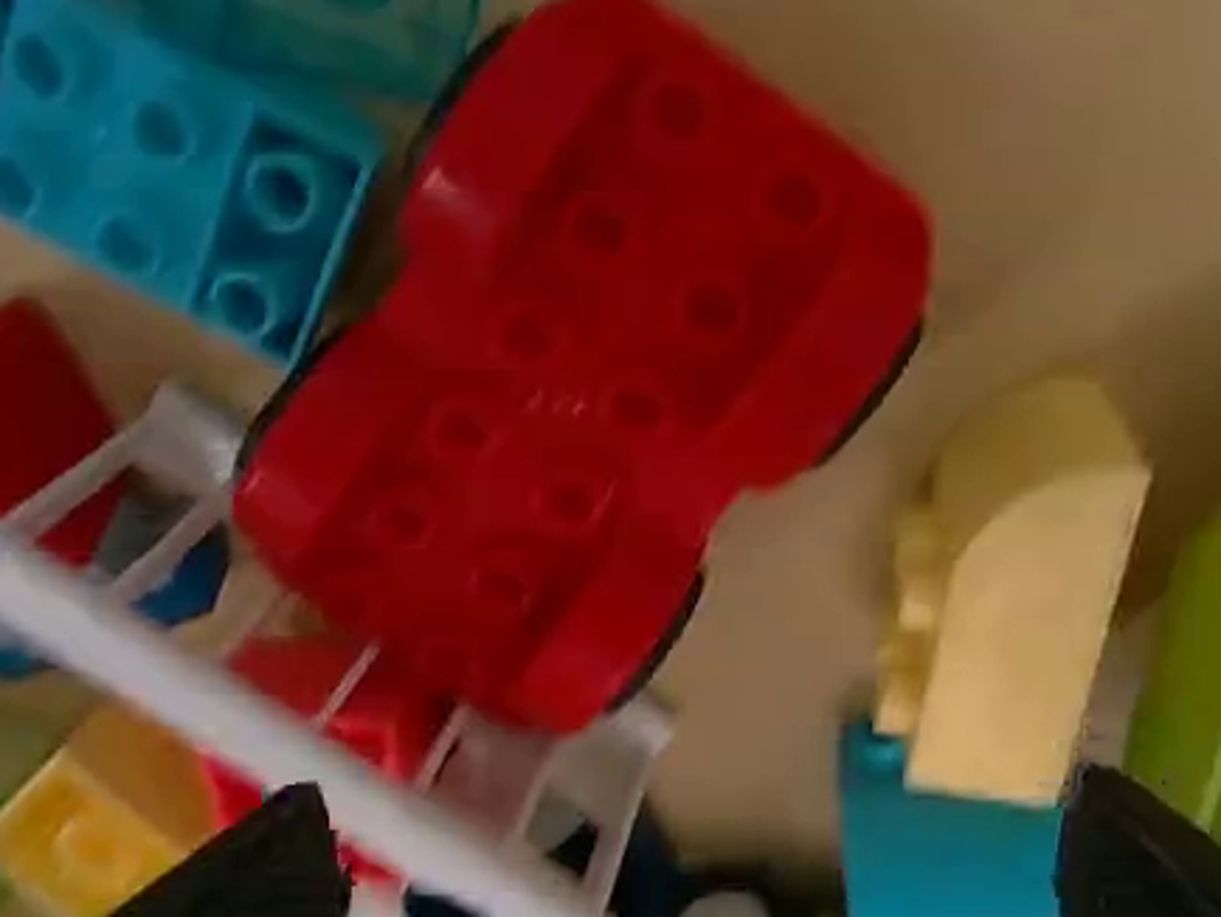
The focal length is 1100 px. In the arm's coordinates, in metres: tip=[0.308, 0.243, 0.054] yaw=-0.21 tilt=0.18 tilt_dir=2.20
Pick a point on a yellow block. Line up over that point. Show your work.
Yellow block: at (1014, 538)
Where the gripper would land: (763, 498)
Offset right in the image ≈ 0.032 m
Offset up in the image ≈ 0.009 m (as if seen from straight overhead; perspective puts the point's pixel below the landing spot)
Image right, in the arm's axes = (cos(yaw), sin(yaw)) = (cos(-0.21), sin(-0.21)) = (0.978, -0.208)
Image up, in the arm's axes = (-sin(yaw), cos(yaw)) = (0.208, 0.978)
Move = offset right · image right + offset up · image up = 0.032 · (0.978, -0.208) + 0.009 · (0.208, 0.978) = (0.033, 0.002) m
New position = tip + move = (0.308, 0.243) + (0.033, 0.002) = (0.341, 0.245) m
Distance to move = √(0.033² + 0.002²) = 0.033 m
Lined up before the move (within 0.02 m)? 0.033 ≥ 0.02, so no
